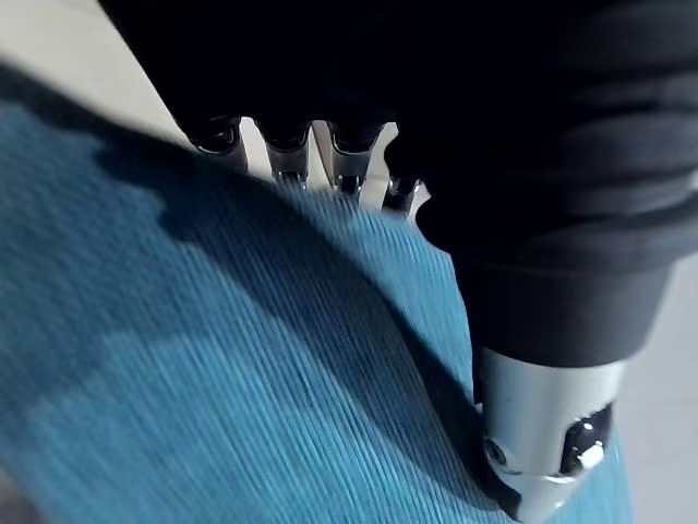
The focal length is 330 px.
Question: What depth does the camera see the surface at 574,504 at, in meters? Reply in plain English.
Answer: In this image, the depth of the surface at 574,504 is roughly 0.124 meters.

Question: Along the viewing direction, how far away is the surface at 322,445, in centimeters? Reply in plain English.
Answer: The surface at 322,445 has a depth from the camera of 12.1 centimeters.

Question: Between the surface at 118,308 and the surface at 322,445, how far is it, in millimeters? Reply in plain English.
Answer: From the surface at 322,445 to the surface at 118,308 it is 91 millimeters.

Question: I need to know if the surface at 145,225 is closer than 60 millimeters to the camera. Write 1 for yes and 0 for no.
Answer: 0

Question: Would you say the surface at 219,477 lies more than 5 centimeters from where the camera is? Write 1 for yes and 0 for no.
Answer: 1

